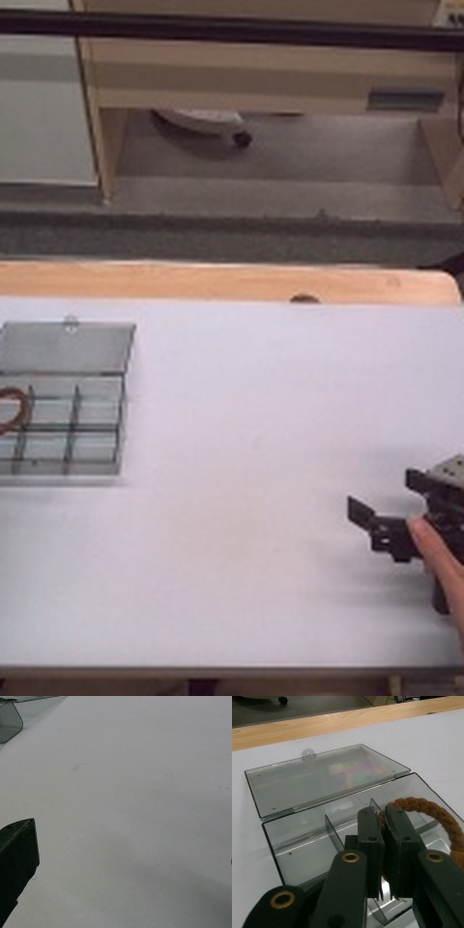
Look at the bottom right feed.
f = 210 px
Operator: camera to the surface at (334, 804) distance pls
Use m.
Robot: around 0.223 meters
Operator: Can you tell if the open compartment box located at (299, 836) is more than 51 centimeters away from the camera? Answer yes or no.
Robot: no
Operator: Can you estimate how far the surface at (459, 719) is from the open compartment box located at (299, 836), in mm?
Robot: around 435 millimeters
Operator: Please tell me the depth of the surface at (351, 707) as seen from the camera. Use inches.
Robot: around 65.5 inches
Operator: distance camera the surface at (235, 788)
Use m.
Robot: around 0.270 meters
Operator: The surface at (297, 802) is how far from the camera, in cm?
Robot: around 26.0 centimeters
